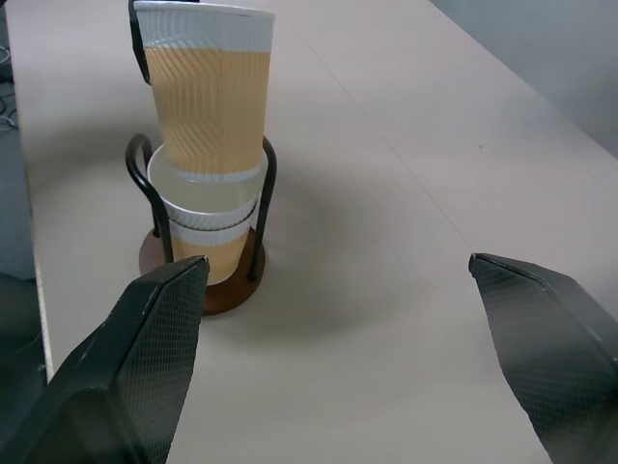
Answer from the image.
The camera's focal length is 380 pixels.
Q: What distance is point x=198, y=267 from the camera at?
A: 9.5 centimeters.
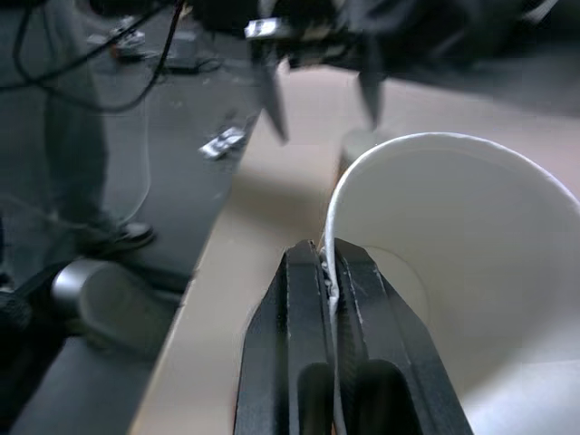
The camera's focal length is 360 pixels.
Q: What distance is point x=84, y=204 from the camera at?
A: 91.8 centimeters.
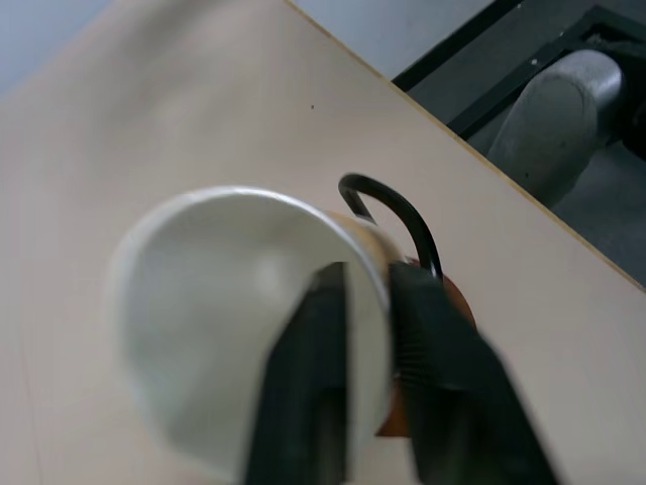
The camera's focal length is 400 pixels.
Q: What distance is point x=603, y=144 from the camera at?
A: 36.1 centimeters.
